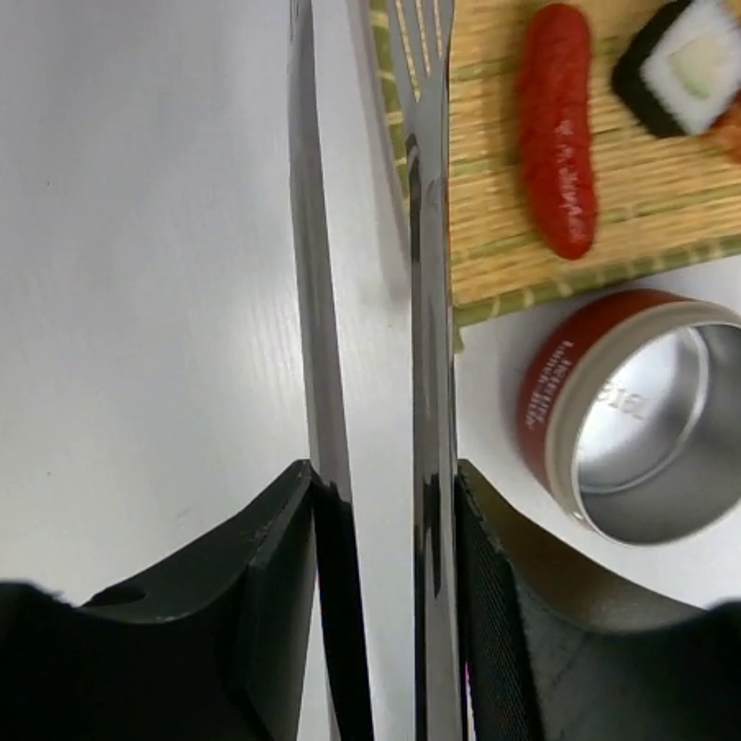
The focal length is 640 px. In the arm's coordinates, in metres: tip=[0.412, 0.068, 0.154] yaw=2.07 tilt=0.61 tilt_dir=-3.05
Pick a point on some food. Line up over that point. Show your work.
Food: at (553, 81)
Spot straight below the gripper: (301, 345)
Gap right in the picture ≈ 0.091 m
Gap up in the picture ≈ 0.101 m
Picture right, in the arm's axes = (cos(yaw), sin(yaw)) = (cos(2.07), sin(2.07)) = (-0.479, 0.878)
Picture up, in the arm's axes = (-sin(yaw), cos(yaw)) = (-0.878, -0.479)
Move = gap right × picture right + gap up × picture up = 0.091 × (-0.479, 0.878) + 0.101 × (-0.878, -0.479) = (-0.132, 0.032) m
Goal = tip + move = (0.412, 0.068) + (-0.132, 0.032) = (0.280, 0.100) m
Length of the move = √((-0.132)² + 0.032²) = 0.136 m
Lined up already (within 0.02 m)? 0.136 ≥ 0.02, so no
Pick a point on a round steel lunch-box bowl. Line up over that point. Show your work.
Round steel lunch-box bowl: at (651, 402)
Spot straight below the gripper: (301, 345)
Gap right in the picture ≈ 0.179 m
Gap up in the picture ≈ -0.043 m
Picture right, in the arm's axes = (cos(yaw), sin(yaw)) = (cos(2.07), sin(2.07)) = (-0.479, 0.878)
Picture up, in the arm's axes = (-sin(yaw), cos(yaw)) = (-0.878, -0.479)
Move = gap right × picture right + gap up × picture up = 0.179 × (-0.479, 0.878) + (-0.043) × (-0.878, -0.479) = (-0.048, 0.178) m
Goal = tip + move = (0.412, 0.068) + (-0.048, 0.178) = (0.364, 0.246) m
Length of the move = √((-0.048)² + 0.178²) = 0.184 m
Lined up already (within 0.02 m)? 0.184 ≥ 0.02, so no
